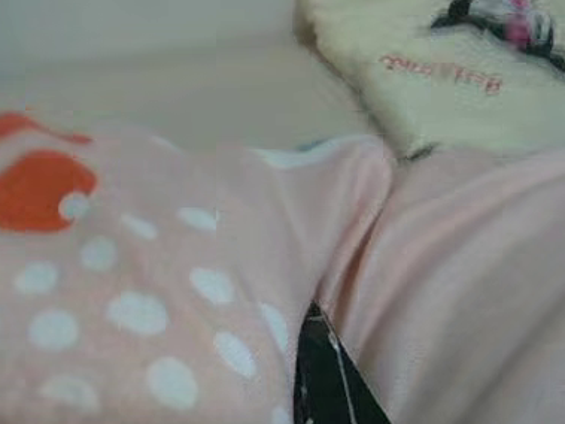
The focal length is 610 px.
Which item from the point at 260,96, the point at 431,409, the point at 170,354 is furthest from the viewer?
the point at 260,96

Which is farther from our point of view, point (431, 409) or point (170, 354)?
point (431, 409)

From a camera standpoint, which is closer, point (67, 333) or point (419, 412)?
point (67, 333)

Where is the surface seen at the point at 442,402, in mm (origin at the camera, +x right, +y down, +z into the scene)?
(25, 30, 97)

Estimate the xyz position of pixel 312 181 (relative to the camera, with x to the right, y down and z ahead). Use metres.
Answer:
(0.006, -0.006, 0.126)

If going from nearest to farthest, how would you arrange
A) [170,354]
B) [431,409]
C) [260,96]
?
[170,354] → [431,409] → [260,96]

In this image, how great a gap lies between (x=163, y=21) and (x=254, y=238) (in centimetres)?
87.6

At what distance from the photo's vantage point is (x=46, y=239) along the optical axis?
0.08 m

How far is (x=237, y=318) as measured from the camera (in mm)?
75

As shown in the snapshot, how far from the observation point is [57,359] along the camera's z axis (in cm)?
6.6

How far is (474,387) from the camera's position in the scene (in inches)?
3.82

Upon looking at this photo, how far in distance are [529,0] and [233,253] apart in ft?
3.73

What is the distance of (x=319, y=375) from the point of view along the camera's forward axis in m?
0.08

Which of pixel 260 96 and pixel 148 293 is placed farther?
pixel 260 96

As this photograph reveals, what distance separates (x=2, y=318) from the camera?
0.07 m

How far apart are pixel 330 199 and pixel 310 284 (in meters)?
0.03

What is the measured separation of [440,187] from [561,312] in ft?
0.13

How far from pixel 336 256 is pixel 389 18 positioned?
0.92 meters

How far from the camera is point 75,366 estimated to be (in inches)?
2.55

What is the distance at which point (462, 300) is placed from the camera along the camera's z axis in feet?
0.38

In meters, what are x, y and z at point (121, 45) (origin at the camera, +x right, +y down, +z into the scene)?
(-0.244, -0.251, 0.902)

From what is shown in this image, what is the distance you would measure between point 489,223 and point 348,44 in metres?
0.86

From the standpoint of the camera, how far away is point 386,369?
0.343 ft
